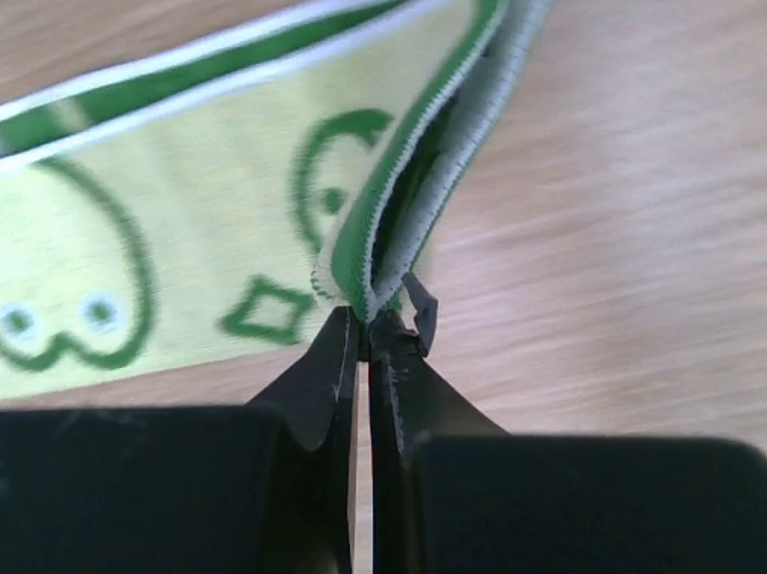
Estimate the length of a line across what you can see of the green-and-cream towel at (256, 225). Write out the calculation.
True span ≈ 13.1 cm
Endpoints: (194, 43), (296, 341)
Apparent span = sqrt((296 - 194)^2 + (341 - 43)^2) = 315 px
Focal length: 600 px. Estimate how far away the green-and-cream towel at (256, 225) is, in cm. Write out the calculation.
Distance = focal length * true span / apparent span = 600 * 13.1 / 315 = 25.0 cm
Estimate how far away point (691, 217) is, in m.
0.22
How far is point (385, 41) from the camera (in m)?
0.21
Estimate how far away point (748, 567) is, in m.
0.03
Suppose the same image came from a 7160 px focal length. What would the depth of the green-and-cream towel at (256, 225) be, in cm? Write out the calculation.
Distance = focal length * true span / apparent span = 7160 * 13.1 / 315 = 297.8 cm
